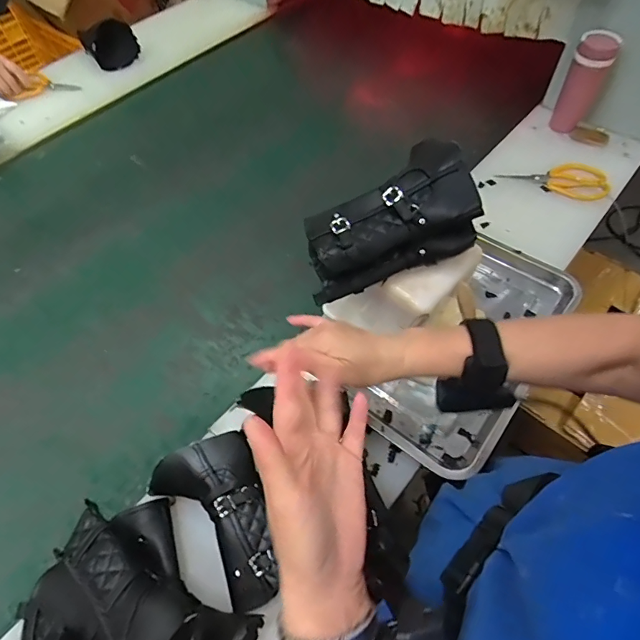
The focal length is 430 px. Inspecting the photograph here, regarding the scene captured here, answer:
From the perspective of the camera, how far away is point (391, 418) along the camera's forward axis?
1.941 ft

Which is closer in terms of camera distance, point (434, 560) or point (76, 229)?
point (434, 560)

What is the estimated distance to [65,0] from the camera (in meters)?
1.225

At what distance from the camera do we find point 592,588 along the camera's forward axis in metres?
0.203

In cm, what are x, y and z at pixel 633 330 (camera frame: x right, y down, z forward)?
(24.3, 0.8, 33.9)

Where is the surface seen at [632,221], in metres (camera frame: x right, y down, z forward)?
(1.445, -0.456, 2.018)

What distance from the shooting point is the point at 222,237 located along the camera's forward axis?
860mm

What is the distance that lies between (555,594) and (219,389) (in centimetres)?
53.6

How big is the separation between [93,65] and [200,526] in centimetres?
118.4

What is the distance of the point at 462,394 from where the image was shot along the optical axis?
425 mm

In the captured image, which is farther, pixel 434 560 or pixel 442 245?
pixel 442 245

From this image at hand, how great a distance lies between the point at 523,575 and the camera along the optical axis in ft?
0.793

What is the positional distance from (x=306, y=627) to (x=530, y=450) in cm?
116.9

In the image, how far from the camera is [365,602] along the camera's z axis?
0.881 feet

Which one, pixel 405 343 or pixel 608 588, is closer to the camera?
pixel 608 588

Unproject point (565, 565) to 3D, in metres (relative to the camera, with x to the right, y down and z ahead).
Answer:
(0.126, 0.126, 0.224)

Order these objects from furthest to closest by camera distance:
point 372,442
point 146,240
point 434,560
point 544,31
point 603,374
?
point 544,31 > point 146,240 > point 372,442 > point 434,560 > point 603,374

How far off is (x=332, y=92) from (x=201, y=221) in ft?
1.941

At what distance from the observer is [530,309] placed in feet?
2.285

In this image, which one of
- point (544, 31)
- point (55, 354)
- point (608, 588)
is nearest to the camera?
point (608, 588)

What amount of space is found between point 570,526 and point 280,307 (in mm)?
565

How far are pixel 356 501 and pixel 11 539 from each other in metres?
0.544

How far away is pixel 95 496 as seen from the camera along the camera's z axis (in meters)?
0.590
